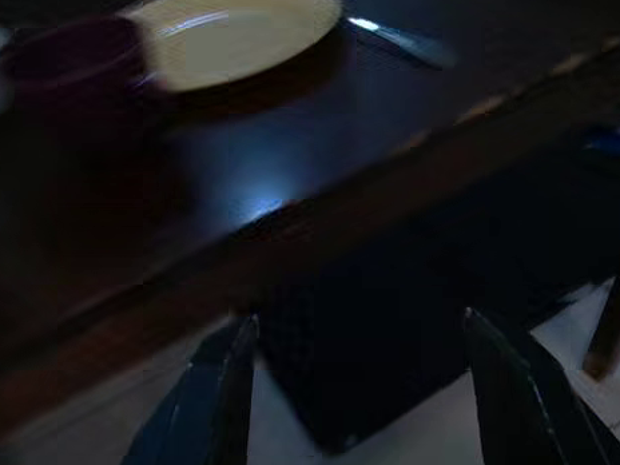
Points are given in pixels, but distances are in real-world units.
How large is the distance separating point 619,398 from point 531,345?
93.5cm

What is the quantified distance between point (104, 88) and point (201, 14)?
0.23m

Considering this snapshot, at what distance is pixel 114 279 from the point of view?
27.1 cm

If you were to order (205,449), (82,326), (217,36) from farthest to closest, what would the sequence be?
(217,36) > (82,326) > (205,449)

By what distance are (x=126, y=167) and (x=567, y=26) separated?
1.024 feet

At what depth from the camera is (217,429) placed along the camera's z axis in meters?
0.07

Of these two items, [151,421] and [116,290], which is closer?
[151,421]

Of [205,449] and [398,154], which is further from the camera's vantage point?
[398,154]

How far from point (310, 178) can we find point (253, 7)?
0.882 ft

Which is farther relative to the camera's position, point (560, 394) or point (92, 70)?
point (92, 70)

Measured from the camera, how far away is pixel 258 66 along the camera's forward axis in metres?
0.40

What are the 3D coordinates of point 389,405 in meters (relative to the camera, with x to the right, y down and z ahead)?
(0.136, 0.297, 0.912)

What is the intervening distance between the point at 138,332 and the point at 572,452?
0.817ft

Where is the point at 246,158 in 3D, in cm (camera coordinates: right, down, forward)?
(-3.8, -4.3, 32.4)

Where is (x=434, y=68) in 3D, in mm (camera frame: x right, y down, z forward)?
(83, -108, 364)

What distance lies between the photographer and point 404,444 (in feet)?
2.83

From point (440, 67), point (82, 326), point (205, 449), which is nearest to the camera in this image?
point (205, 449)

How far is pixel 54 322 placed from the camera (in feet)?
0.85

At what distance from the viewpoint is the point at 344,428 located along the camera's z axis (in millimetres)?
894

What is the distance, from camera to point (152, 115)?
1.112 ft

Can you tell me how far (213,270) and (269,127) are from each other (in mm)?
108

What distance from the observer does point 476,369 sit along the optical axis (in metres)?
0.10

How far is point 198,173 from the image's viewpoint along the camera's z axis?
32.2 cm
